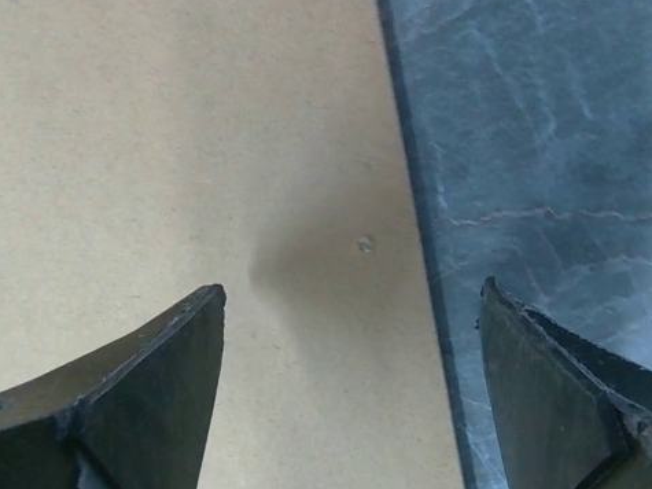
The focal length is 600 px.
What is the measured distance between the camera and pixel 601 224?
13.7 cm

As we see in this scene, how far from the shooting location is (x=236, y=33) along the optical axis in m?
0.152

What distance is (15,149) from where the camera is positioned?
0.182 meters

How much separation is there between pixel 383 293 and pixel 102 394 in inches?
3.53

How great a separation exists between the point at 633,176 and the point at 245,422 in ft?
0.423

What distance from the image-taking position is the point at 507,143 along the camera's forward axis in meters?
0.139

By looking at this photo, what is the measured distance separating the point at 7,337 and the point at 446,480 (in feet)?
0.491

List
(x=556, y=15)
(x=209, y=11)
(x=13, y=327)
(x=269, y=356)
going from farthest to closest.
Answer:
(x=13, y=327) > (x=269, y=356) > (x=209, y=11) > (x=556, y=15)

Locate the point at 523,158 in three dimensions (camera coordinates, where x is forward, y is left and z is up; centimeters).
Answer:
(13.9, -4.7, 2.1)

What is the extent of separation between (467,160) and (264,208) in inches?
2.20

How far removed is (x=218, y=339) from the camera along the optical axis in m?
0.143

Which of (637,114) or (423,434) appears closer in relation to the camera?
(637,114)

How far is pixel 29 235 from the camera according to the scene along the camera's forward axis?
189mm

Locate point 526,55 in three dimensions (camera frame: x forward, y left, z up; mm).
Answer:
(133, -46, 43)

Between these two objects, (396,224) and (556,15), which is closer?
(556,15)

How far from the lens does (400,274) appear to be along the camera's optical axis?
0.512 feet

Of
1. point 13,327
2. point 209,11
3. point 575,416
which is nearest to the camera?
point 575,416

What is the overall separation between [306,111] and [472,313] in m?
0.067

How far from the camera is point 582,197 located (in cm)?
13.7

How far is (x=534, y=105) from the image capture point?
0.135m

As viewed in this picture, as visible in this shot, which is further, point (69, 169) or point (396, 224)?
point (69, 169)

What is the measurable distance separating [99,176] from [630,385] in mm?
149

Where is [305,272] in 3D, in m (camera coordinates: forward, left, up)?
(0.165, 0.005, -0.008)
